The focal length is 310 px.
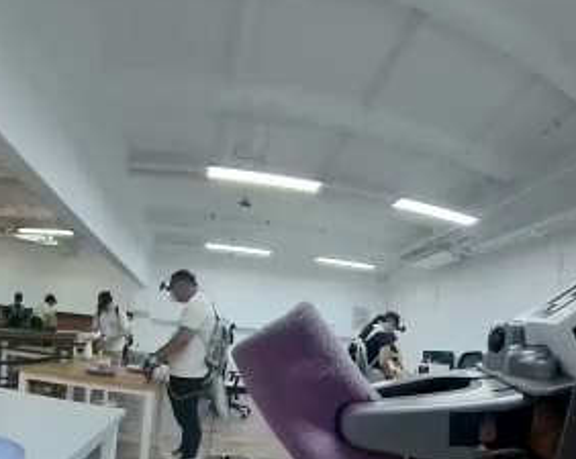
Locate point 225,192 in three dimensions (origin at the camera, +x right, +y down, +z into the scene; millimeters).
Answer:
(-1021, -637, 5212)

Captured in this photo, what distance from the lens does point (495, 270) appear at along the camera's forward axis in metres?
5.296

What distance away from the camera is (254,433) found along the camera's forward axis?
129.62 inches

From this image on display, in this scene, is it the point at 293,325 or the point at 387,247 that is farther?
the point at 387,247

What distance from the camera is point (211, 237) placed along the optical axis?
635.7 cm

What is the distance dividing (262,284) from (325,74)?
4.415m

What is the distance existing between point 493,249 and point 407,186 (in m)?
2.096

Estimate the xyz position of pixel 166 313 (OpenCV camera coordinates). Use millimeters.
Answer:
(-2464, 1663, 5812)

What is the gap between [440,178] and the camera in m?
4.849

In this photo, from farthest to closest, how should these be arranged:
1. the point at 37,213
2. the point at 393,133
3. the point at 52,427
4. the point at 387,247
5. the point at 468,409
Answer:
the point at 387,247, the point at 37,213, the point at 393,133, the point at 52,427, the point at 468,409

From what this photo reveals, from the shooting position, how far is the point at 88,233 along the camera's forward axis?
308.9 centimetres

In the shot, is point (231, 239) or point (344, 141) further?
point (231, 239)

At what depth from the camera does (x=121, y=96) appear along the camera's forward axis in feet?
10.724

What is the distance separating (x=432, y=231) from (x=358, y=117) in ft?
11.038

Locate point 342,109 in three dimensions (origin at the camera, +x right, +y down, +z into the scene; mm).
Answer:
(643, -1401, 3701)

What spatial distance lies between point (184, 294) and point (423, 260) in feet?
16.742

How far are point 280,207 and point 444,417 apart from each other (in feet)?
18.284

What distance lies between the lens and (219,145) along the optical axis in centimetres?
423.6

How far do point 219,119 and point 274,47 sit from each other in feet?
3.814

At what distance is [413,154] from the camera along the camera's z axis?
4.369m

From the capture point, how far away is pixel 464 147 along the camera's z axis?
162.79 inches

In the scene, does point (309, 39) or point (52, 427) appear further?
point (309, 39)

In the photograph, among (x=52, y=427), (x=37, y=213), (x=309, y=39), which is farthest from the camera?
(x=37, y=213)
